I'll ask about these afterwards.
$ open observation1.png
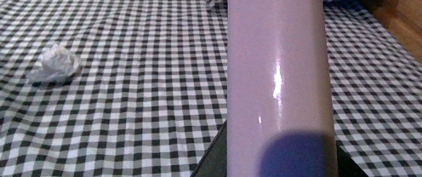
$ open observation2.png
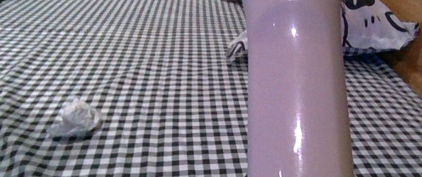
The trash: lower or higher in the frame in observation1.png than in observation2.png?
Higher.

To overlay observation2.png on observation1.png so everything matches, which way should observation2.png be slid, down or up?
Up.

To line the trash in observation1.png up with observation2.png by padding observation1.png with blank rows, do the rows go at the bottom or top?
Top.

